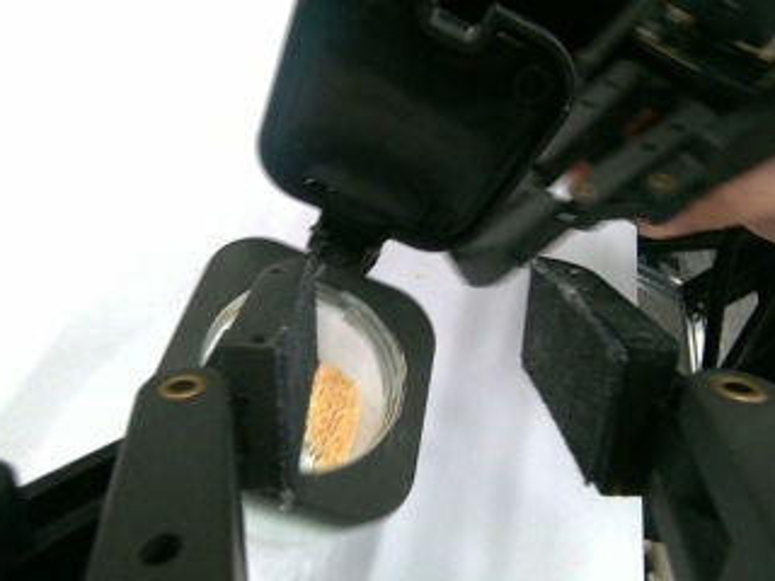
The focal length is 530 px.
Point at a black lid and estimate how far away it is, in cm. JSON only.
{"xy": [417, 105], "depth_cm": 13.6}
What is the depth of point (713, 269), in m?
1.256
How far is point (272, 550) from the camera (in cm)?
19.4
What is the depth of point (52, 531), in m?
0.063
